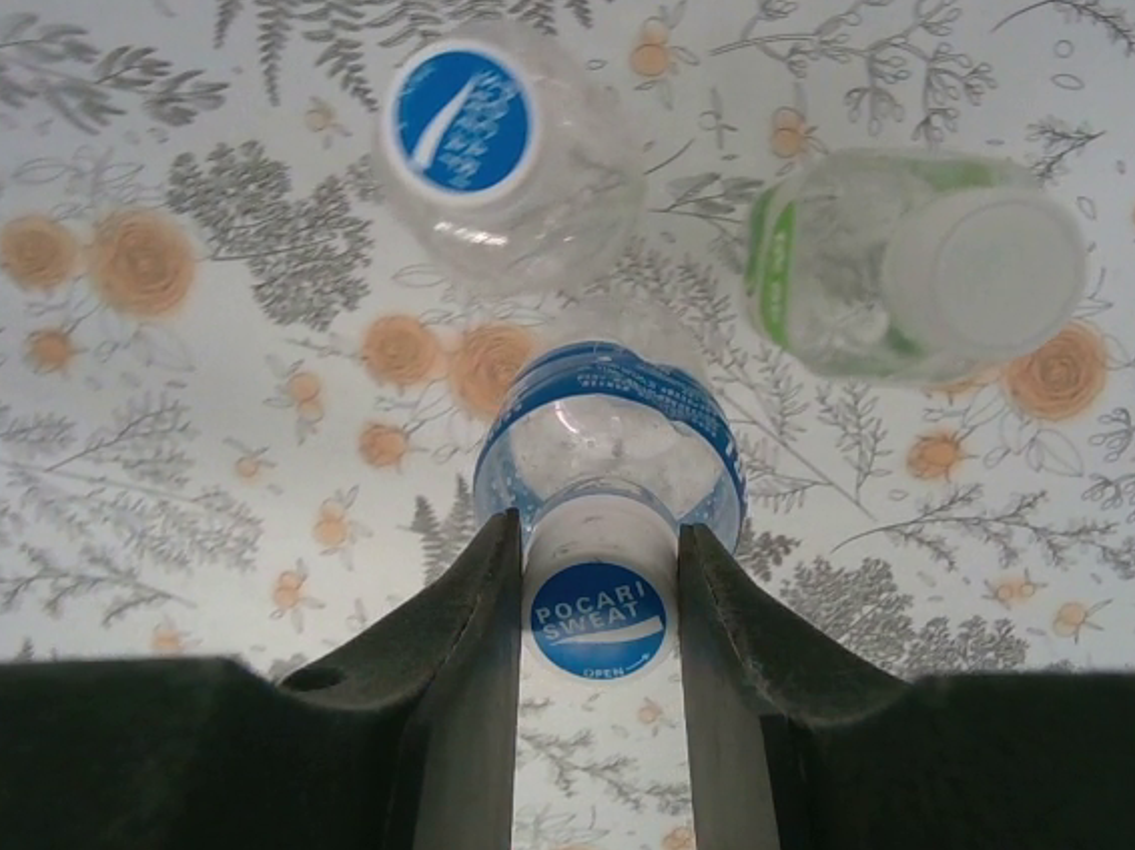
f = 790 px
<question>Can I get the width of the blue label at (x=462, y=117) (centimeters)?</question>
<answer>The span of the blue label at (x=462, y=117) from edge to edge is 2.4 cm.</answer>
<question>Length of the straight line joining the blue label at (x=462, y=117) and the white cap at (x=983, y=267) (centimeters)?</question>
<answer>The white cap at (x=983, y=267) lies at a distance from the blue label at (x=462, y=117) of about 9.7 cm.</answer>
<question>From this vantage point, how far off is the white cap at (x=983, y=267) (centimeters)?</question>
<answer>The white cap at (x=983, y=267) is at a depth of 14.2 cm.</answer>
